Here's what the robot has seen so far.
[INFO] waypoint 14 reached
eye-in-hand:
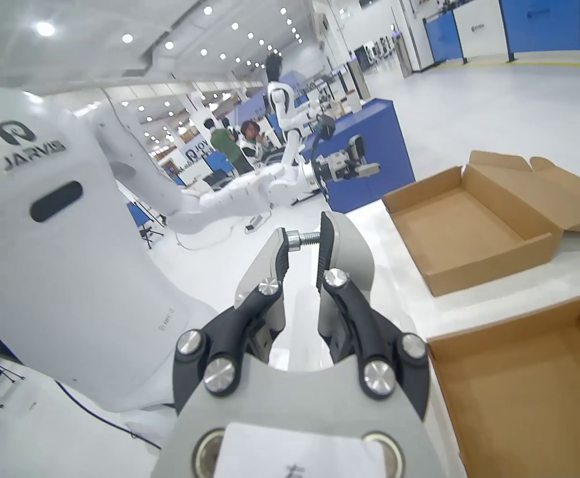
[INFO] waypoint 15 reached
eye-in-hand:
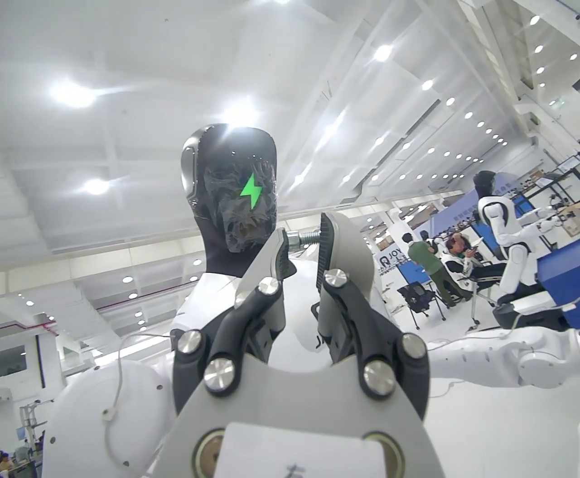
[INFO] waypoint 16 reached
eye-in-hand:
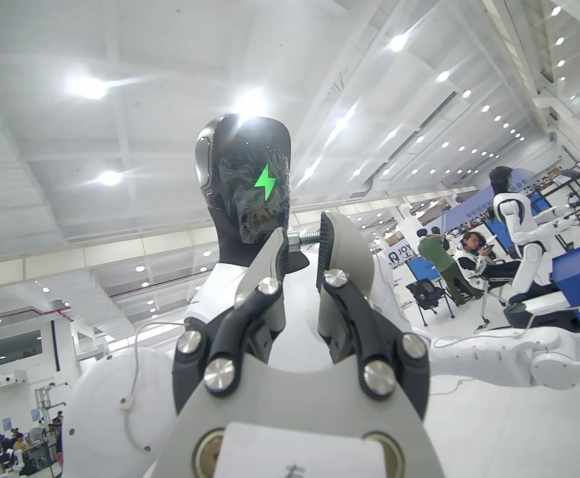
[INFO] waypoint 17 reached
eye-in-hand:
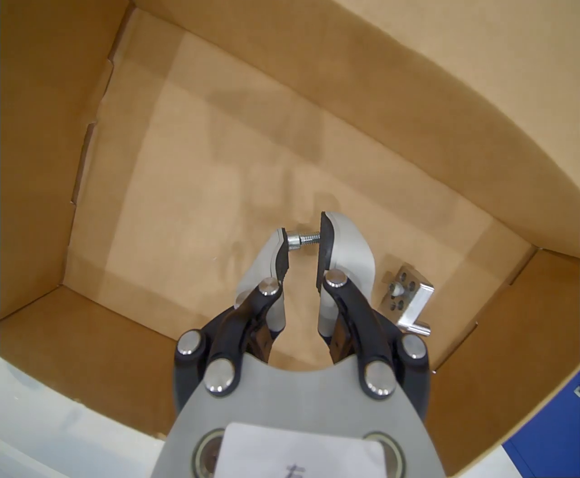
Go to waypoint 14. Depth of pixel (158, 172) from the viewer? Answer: 0.49m
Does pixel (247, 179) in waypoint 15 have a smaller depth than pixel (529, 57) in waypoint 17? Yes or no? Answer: no
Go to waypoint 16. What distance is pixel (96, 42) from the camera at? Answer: 2.13m
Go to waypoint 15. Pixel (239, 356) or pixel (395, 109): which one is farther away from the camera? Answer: pixel (395, 109)
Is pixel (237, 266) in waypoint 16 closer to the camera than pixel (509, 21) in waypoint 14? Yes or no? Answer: yes
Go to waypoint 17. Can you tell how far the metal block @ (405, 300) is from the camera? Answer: 0.14m
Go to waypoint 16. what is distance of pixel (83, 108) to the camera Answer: 2.45m
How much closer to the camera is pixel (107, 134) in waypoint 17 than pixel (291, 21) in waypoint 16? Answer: 2.59m
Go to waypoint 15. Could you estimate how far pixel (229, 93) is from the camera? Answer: 3.05m
